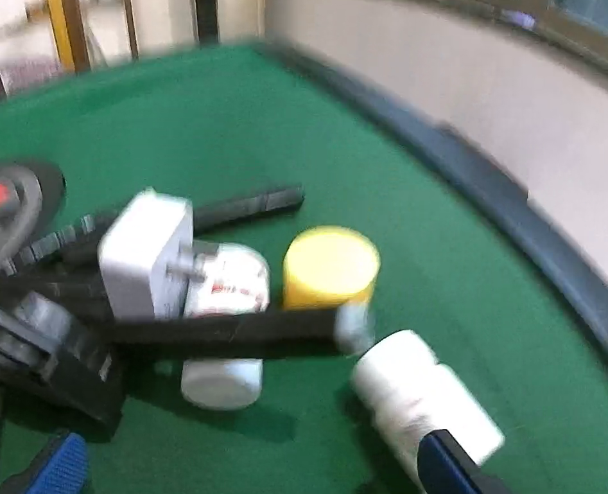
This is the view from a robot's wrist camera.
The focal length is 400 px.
So how much further back is the point at (105, 62) than the yellow-capped jar at pixel (329, 268), then (cm)? Number only.
=> 166
At which pixel can you see a white adapter, and how far away, in cm?
=> (143, 255), 12 centimeters
For this image, determine the depth of the point at (158, 261). (Unit: cm) Number only.
=> 13
Report the depth value at the white bottle at pixel (422, 403). (Unit: cm) Number only.
=> 12
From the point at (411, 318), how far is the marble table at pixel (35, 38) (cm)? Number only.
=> Can't see any marble table
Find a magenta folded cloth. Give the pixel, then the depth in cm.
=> Not in the image
